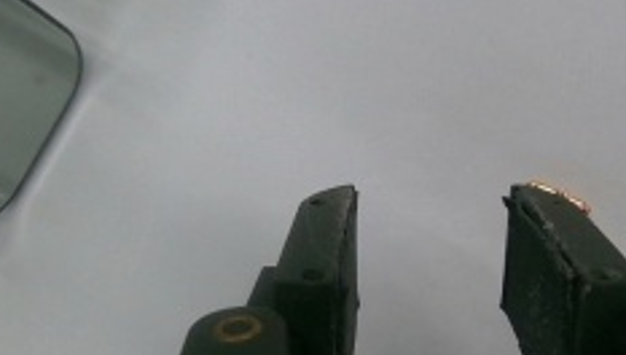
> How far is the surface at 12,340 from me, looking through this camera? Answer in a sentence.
It's roughly 170 mm from the lens.
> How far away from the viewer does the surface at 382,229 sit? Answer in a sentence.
It's roughly 154 mm from the lens.
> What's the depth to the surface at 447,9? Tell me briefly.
161 mm from the camera.
